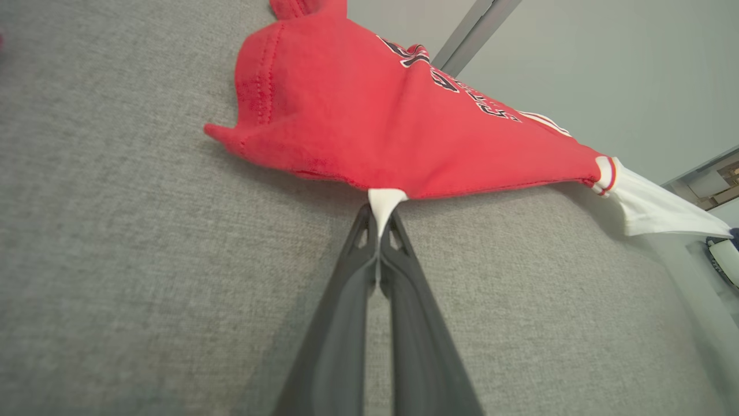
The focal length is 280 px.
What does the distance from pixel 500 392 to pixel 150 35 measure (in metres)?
0.20

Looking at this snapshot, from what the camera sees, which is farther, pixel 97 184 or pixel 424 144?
pixel 424 144

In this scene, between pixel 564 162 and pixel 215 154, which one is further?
pixel 564 162

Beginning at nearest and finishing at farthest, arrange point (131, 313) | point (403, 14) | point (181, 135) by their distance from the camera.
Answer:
1. point (131, 313)
2. point (181, 135)
3. point (403, 14)

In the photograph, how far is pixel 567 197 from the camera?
24.5cm

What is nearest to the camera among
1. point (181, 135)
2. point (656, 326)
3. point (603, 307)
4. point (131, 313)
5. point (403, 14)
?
point (131, 313)

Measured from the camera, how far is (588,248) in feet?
0.70

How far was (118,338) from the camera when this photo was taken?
0.209 feet

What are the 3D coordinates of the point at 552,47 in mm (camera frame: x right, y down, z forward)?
(373, -311, 564)

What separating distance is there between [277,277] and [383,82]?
0.11m

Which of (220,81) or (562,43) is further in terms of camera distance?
(562,43)

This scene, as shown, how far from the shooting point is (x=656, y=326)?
21.0cm

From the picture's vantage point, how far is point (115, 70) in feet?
0.32

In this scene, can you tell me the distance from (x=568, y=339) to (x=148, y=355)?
17.9 cm

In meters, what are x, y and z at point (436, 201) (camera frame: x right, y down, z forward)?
(0.035, 0.001, 0.149)

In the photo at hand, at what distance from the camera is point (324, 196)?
114mm

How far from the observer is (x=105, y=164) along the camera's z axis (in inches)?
3.19

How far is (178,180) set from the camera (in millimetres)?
89

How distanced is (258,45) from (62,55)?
68 mm

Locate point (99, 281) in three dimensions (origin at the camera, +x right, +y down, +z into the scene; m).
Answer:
(-0.067, 0.020, 0.067)

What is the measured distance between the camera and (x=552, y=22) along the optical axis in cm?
52.4

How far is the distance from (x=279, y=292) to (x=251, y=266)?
0.038 ft

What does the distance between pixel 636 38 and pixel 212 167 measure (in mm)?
821
